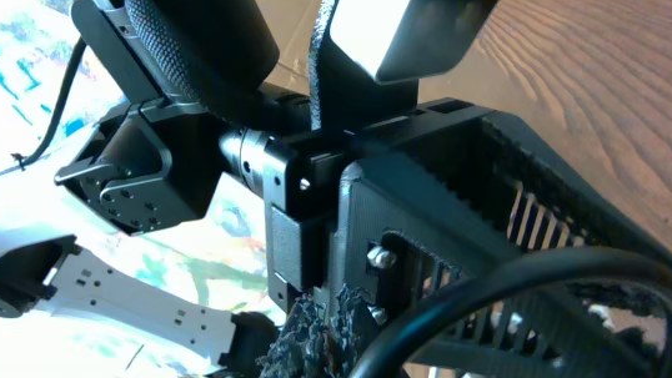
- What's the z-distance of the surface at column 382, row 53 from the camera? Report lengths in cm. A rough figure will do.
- Close to 10 centimetres.
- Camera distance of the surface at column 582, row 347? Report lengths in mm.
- It's roughly 90 millimetres from the lens.
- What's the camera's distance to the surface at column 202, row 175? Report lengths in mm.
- Maybe 214 millimetres.
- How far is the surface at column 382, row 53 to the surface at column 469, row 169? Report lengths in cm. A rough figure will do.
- They're about 7 centimetres apart.
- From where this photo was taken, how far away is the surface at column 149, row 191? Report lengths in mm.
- It's roughly 196 millimetres from the lens.
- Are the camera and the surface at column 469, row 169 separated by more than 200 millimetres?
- No
